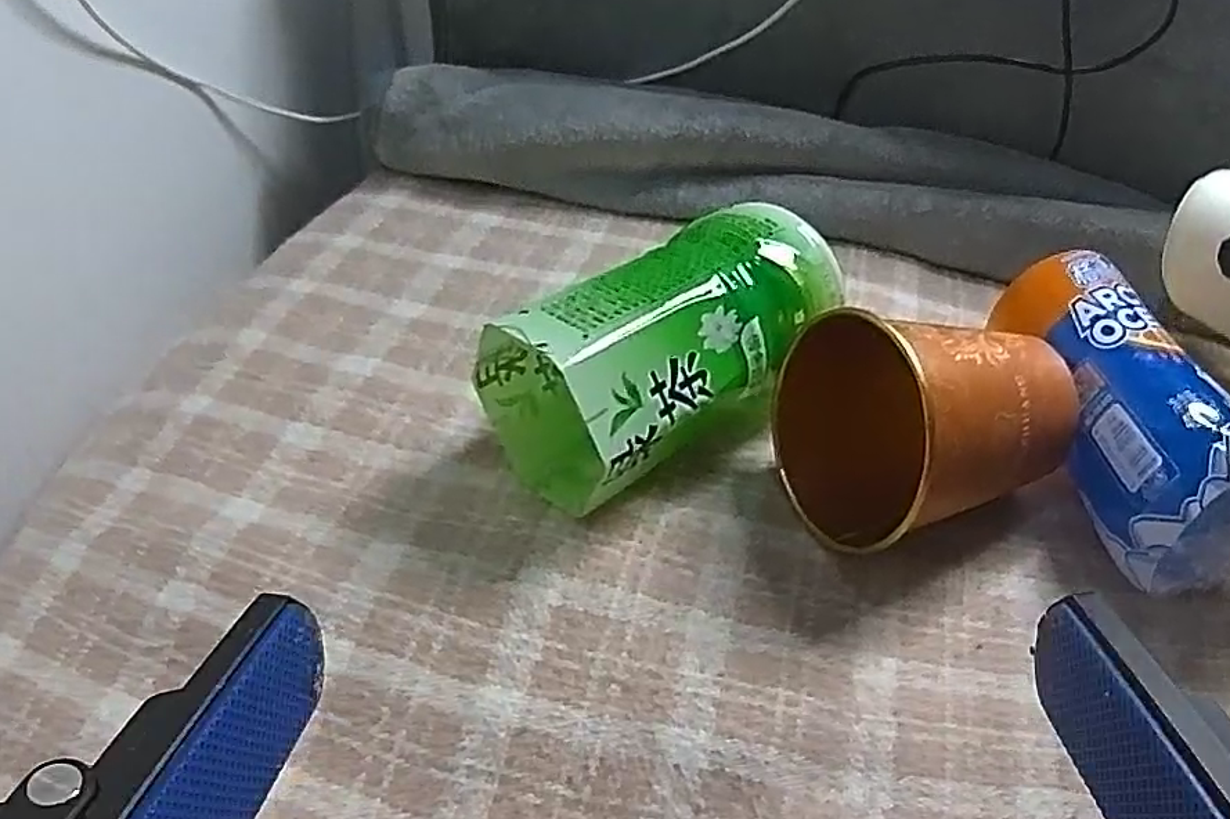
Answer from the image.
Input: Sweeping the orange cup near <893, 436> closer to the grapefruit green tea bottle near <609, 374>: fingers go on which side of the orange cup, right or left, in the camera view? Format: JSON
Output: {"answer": "right"}
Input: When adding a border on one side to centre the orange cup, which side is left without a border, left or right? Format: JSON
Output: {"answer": "left"}
